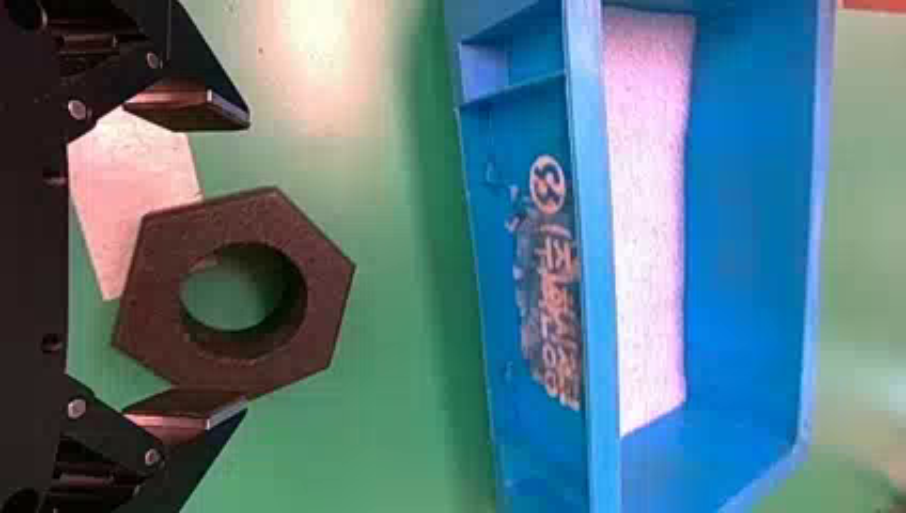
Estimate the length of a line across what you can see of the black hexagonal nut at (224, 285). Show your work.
Physical span ≈ 8.4 cm
Edges: (133, 263), (342, 315)
Span in the image = √((342 - 133)² + (315 - 263)²) = 215 px
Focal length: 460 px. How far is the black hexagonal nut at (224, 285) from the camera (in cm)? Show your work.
Depth = focal length · physical span / span in the image = 460 · 8.4 / 215 = 18.0 cm
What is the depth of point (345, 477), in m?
0.277
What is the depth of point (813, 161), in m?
0.308
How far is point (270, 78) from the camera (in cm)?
22.9
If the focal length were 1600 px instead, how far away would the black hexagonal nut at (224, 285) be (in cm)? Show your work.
Depth = focal length · physical span / span in the image = 1600 · 8.4 / 215 = 62.5 cm
